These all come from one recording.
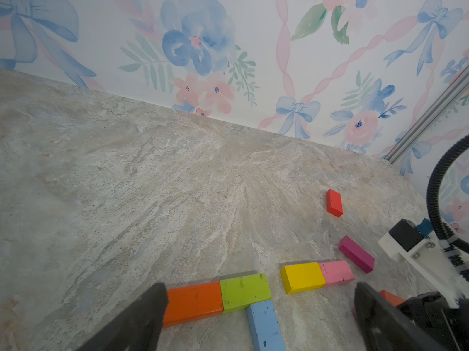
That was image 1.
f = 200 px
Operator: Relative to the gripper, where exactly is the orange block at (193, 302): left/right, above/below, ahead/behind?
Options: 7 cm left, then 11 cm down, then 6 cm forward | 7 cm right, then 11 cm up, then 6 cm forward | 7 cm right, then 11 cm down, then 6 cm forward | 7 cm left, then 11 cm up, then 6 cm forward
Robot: 7 cm left, then 11 cm down, then 6 cm forward
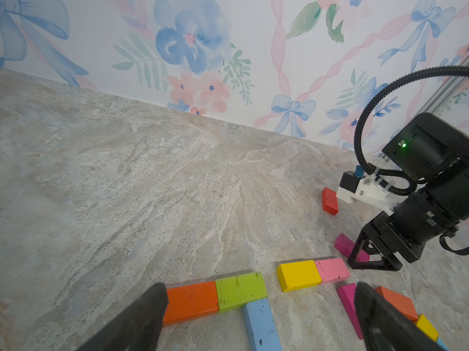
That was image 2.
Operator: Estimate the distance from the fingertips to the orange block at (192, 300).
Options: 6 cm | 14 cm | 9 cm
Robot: 14 cm
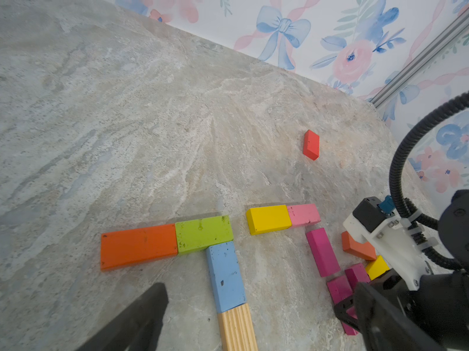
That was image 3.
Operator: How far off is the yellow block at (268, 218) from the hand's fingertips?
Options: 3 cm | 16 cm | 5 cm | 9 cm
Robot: 16 cm
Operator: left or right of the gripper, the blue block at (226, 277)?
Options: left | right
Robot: left
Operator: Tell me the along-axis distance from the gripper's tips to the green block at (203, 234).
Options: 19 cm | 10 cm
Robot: 10 cm
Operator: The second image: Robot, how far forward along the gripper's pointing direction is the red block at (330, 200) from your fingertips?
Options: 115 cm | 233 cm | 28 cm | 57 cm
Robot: 28 cm
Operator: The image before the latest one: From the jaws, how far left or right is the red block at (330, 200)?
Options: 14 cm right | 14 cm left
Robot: 14 cm right
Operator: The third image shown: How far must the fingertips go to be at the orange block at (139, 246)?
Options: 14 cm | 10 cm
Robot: 14 cm
